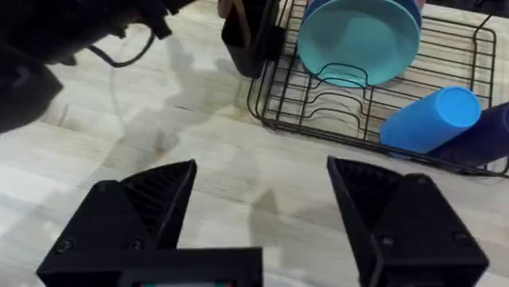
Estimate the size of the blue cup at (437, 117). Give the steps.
True span ≈ 13.9 cm
Edges: (386, 144), (476, 98)
Span in pixels = √((476 − 386)² + (144 − 98)²) = 101 px
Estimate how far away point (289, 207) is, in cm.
47.9
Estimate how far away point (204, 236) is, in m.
0.474
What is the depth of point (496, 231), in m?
0.455
